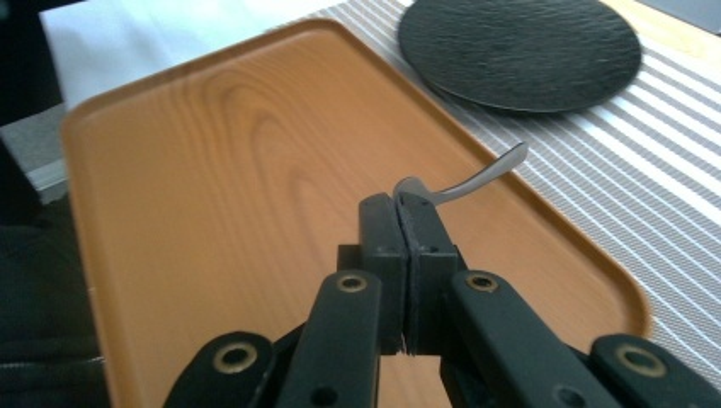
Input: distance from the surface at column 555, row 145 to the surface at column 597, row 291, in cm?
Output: 11.6 centimeters.
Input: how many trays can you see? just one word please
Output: one
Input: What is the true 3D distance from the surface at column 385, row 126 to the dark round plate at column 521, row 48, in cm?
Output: 15.6 centimeters.
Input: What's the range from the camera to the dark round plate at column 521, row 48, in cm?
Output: 33.6 centimeters.
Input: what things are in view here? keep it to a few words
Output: brown tray, dark round plate, metal utensil, striped cloth, gripper
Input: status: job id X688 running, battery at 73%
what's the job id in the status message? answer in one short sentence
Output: the job id is X688.
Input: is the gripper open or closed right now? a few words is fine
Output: it looks closed
